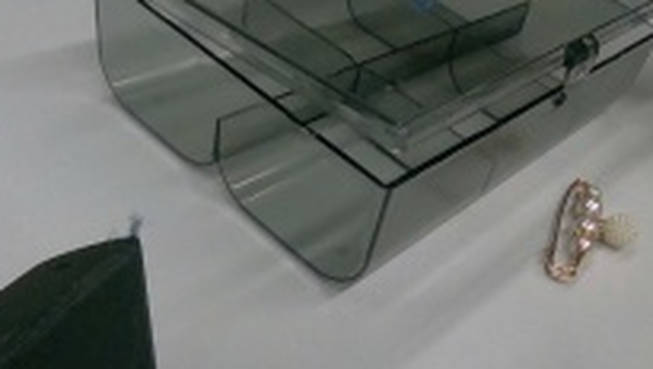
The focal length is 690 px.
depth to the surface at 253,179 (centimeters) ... 21
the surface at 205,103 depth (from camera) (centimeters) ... 21
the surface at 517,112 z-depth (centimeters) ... 21
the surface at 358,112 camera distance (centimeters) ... 18
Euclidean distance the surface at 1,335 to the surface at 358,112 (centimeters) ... 13
